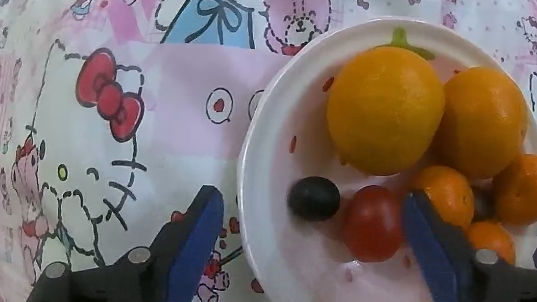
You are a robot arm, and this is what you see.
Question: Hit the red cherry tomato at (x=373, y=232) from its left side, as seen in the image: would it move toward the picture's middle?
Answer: No.

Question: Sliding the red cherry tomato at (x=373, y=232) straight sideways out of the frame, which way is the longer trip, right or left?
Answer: Left.

